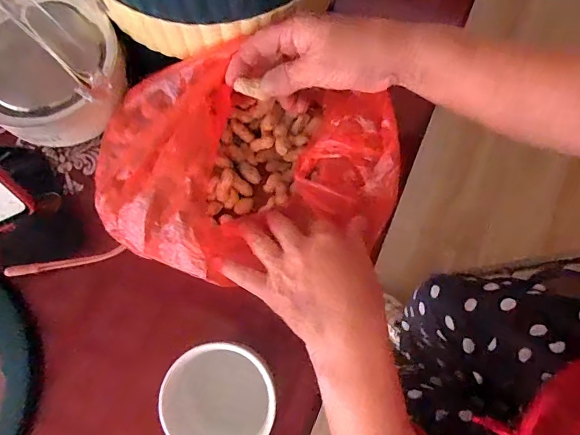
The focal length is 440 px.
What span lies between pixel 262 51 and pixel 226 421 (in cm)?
29.5

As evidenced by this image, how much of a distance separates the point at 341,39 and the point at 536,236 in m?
1.175

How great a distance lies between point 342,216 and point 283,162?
8.1cm

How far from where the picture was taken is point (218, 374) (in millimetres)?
374

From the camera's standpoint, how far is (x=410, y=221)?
53.76 inches

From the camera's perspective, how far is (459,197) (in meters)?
1.318

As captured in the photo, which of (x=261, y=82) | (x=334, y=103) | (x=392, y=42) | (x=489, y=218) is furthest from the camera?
(x=489, y=218)

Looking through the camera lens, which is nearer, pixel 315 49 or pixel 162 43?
pixel 315 49

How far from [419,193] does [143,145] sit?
3.600ft

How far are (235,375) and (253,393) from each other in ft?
0.068

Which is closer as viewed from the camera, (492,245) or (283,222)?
(283,222)

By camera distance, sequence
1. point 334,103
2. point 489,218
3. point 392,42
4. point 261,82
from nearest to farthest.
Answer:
1. point 392,42
2. point 261,82
3. point 334,103
4. point 489,218

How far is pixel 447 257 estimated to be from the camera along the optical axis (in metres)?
1.346

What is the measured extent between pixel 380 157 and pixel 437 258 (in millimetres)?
1084

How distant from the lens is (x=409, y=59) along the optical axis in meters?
0.323

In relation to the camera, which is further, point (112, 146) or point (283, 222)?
point (112, 146)

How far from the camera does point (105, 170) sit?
39.7 centimetres

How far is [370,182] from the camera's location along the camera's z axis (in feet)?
1.181

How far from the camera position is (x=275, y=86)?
351 millimetres

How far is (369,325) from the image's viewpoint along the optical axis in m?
0.291

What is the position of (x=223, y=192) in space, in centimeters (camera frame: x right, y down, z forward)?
(-6.0, -2.3, 40.2)

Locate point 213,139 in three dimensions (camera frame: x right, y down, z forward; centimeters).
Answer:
(-6.7, -6.8, 38.6)

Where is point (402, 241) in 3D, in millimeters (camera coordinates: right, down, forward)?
(352, 74, 1375)
